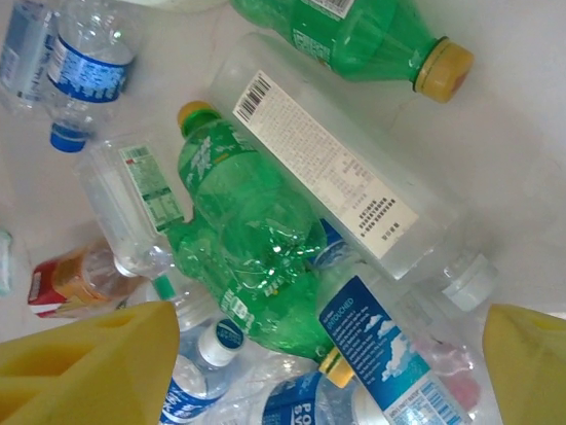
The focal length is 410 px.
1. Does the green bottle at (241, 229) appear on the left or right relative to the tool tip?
left
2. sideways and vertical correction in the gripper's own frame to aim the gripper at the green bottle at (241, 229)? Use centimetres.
left by 4.9, then down by 5.4
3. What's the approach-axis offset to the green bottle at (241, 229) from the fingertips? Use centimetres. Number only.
11.7
